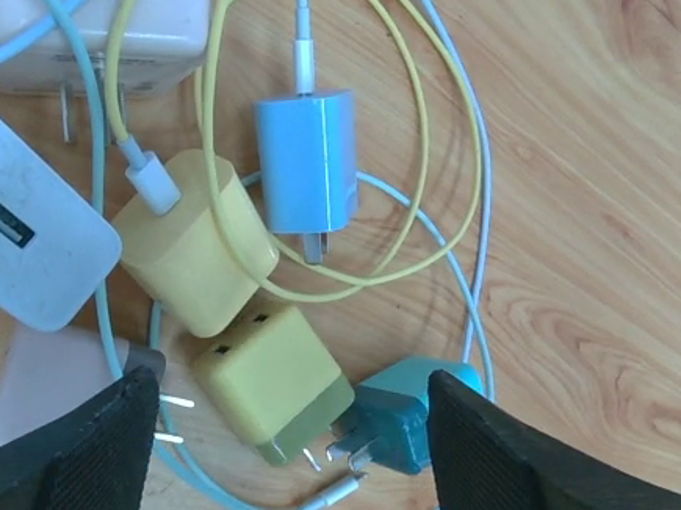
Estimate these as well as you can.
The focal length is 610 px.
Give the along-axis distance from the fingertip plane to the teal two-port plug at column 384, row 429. 2.9 cm
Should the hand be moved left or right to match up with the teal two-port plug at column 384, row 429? right
